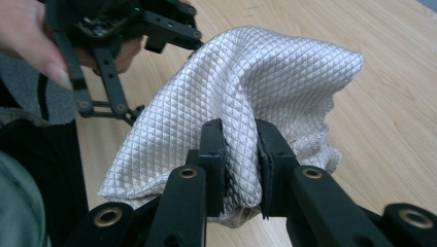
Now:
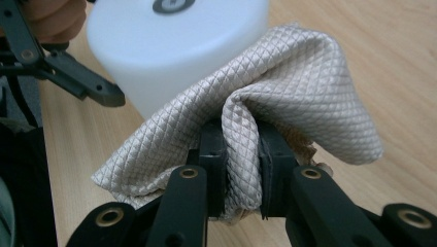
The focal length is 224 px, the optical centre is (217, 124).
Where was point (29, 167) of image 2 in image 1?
[52, 165]
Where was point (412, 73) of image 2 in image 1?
[382, 137]
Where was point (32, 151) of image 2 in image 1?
[54, 150]
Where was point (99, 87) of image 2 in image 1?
moved
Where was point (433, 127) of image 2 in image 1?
[390, 182]
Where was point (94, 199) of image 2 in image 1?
hidden
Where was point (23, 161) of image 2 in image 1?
[47, 158]
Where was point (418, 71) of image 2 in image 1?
[386, 136]
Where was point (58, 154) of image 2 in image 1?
[92, 163]
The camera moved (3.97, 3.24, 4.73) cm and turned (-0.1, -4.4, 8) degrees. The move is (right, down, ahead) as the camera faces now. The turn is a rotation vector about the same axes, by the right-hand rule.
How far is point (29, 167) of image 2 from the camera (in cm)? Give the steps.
In image 1: (52, 165)
Lens distortion: small
Corrected for the turn = (52, 165) rotated by (0.1, 4.4, -8) degrees = (84, 183)
Disparity in x = 84 − 29 = 55 px
Pixels from centre = 84 − 217 = -133 px
Depth = (focal length × move right − pixels from centre × move ahead) ÷ disparity = (224 × 3.97 − (-133) × 4.73) ÷ 55 = (889.28 − (-629.09)) ÷ 55 = 1518.37 ÷ 55 = 27.6 cm
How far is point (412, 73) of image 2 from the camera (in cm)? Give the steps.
In image 1: (382, 137)
Lens distortion: small
Corrected for the turn = (382, 137) rotated by (0.1, 4.4, -8) degrees = (410, 112)
Disparity in y = 112 − 73 = 39 px
Pixels from centre = 112 − 124 = -12 px
Depth = (focal length × move down − pixels from centre × move ahead) ÷ disparity = (224 × 3.24 − (-12) × 4.73) ÷ 39 = (725.76 − (-56.76)) ÷ 39 = 782.52 ÷ 39 = 20.1 cm
